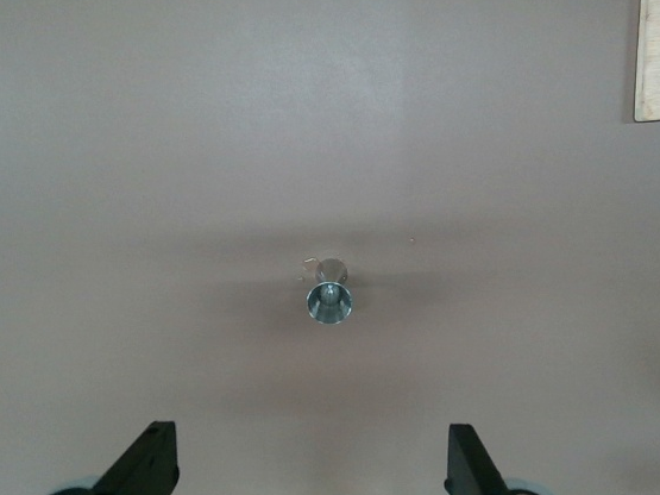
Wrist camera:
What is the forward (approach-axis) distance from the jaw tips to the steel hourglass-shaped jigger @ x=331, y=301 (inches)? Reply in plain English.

13.7 in forward.

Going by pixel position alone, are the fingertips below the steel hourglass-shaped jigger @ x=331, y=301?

Yes.

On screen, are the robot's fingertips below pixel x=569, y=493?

No.

